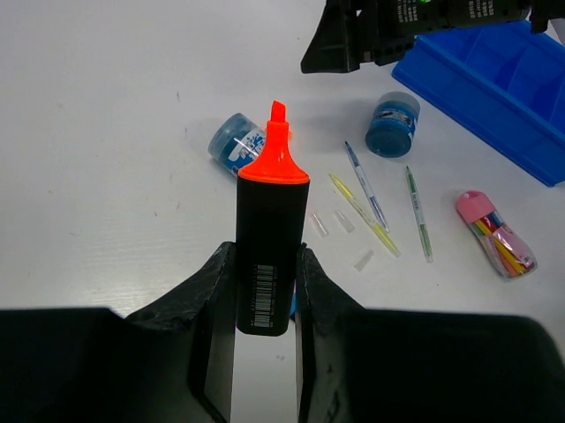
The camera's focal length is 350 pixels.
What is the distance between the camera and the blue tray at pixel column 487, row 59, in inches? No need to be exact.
Its depth is about 25 inches.
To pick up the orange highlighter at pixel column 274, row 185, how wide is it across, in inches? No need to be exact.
1 inch, roughly.
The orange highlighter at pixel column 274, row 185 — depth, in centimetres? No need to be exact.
Close to 13 centimetres.
